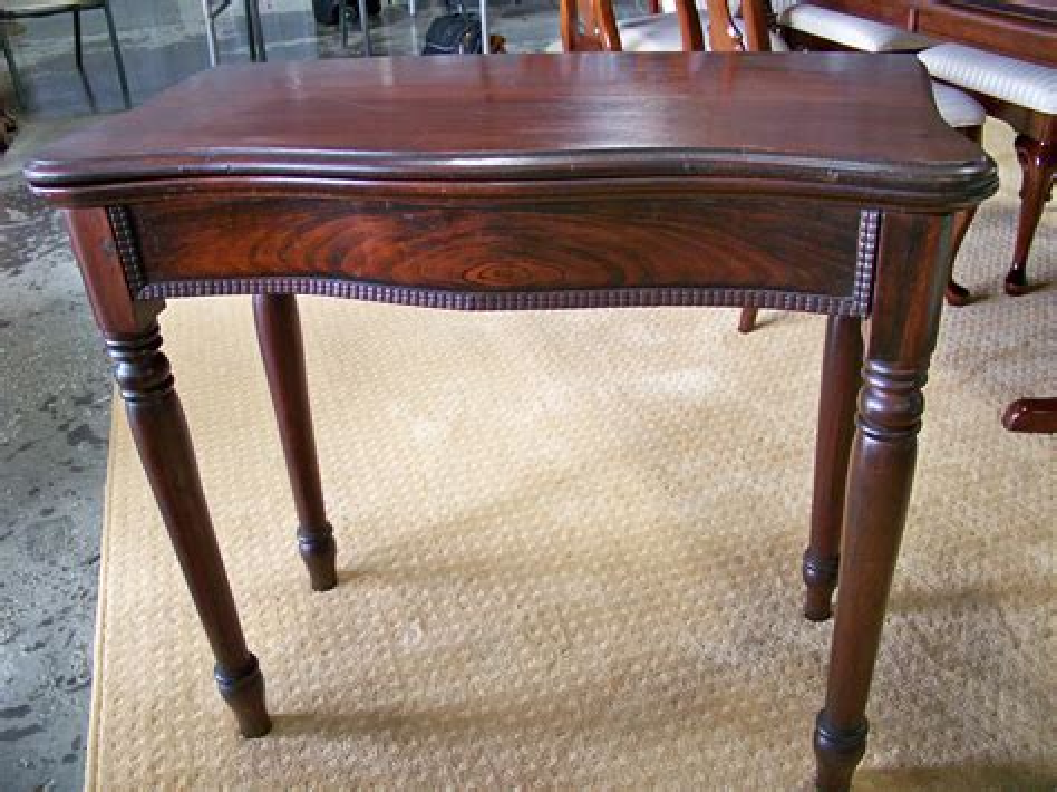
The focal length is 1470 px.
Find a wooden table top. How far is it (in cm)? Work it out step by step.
Position in the image: (542, 121)
Edges: (27, 168), (977, 148)
Apparent size = √((977 − 27)² + (168 − 148)²) = 950 px
Actual size ≈ 89.8 cm
Distance = focal length × actual size / apparent size = 1470 × 89.8 / 950 = 139.0 cm
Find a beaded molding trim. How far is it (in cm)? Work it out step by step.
Position in the image: (518, 302)
Edges: (130, 282), (866, 288)
Apparent size = √((866 − 130)² + (288 − 282)²) = 736 px
Actual size ≈ 68.5 cm
Distance = focal length × actual size / apparent size = 1470 × 68.5 / 736 = 136.8 cm
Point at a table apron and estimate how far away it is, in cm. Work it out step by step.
Position in the image: (509, 250)
Edges: (114, 237), (870, 257)
Apparent size = √((870 − 114)² + (257 − 237)²) = 756 px
Actual size ≈ 70.1 cm
Distance = focal length × actual size / apparent size = 1470 × 70.1 / 756 = 136.3 cm
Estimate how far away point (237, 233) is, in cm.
140.3
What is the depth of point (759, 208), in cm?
130.2
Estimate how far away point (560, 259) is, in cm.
135.7
